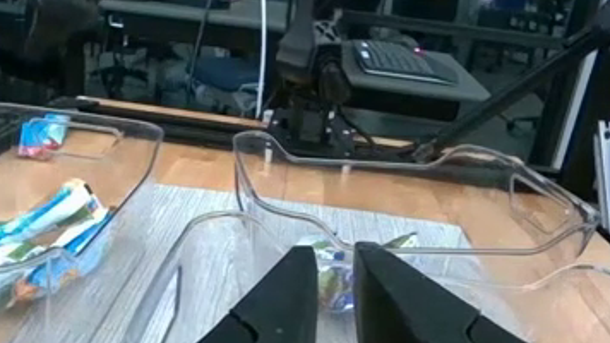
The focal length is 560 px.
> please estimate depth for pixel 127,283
roughly 16.7 inches
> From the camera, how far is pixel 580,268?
roughly 22.2 inches
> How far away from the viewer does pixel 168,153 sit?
roughly 28.1 inches
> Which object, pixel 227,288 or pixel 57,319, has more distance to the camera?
pixel 227,288
